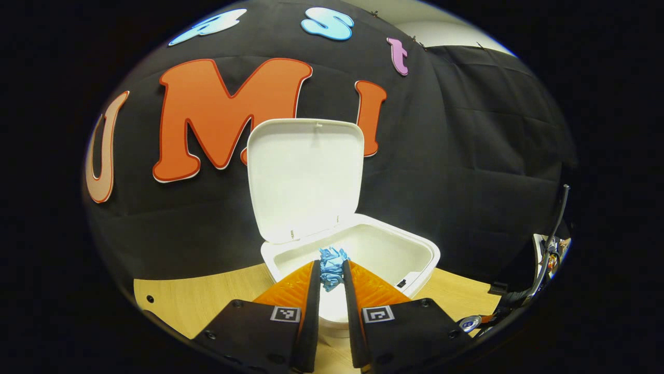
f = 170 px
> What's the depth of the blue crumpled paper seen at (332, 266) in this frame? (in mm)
141 mm.
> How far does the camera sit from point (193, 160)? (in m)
About 0.263 m.
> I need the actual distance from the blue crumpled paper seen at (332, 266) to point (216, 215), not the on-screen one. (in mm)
About 353 mm apart.
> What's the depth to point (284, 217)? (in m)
The camera is 0.254 m from point (284, 217).
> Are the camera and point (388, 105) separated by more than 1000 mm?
No
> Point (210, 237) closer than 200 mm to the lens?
No
